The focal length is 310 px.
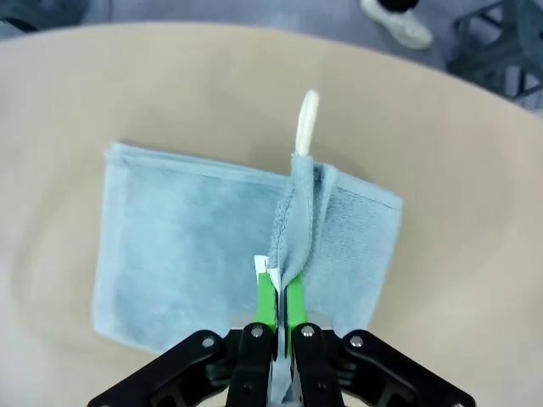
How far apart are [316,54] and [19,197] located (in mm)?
308

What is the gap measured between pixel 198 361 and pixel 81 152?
0.724ft

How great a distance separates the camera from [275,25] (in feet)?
3.305

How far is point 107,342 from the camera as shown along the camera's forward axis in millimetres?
260

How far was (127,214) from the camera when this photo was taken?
0.767ft

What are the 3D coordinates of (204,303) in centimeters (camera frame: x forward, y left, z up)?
(24.4, 5.6, -7.8)

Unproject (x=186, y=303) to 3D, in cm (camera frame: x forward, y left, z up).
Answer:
(24.5, 7.3, -7.8)

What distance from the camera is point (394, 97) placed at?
0.211 m

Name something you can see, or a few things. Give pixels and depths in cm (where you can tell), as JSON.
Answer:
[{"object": "towel", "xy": [170, 246], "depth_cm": 23.6}, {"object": "white loop tag", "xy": [305, 119]}]

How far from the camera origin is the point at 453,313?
0.239 m

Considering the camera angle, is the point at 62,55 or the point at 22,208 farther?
the point at 22,208

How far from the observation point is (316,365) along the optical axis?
84mm

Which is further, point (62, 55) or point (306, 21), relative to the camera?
point (306, 21)

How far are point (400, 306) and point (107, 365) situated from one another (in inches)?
11.73

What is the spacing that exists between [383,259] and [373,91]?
0.123 meters

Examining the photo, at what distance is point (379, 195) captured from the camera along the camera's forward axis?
19.0 cm

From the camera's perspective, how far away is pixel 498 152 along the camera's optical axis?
21.3cm
